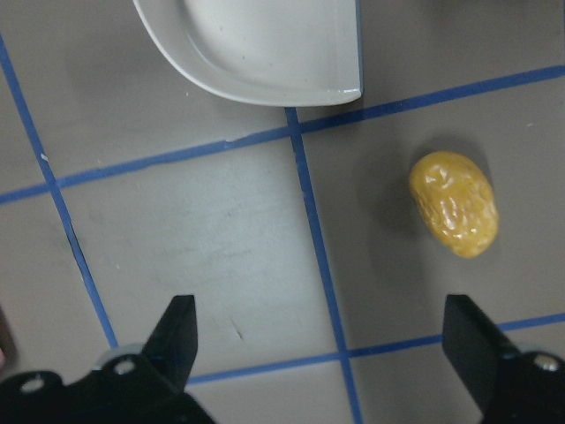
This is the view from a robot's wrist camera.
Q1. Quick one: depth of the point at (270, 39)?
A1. around 347 millimetres

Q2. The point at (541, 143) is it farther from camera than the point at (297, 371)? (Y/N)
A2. N

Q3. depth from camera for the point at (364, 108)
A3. around 363 millimetres

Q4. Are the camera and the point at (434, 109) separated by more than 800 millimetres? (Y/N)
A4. N

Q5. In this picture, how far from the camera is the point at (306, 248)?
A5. around 392 millimetres

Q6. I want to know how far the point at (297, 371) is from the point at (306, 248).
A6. around 131 millimetres

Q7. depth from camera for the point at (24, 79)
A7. around 372 millimetres

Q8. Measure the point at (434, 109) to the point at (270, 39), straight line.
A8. around 155 millimetres

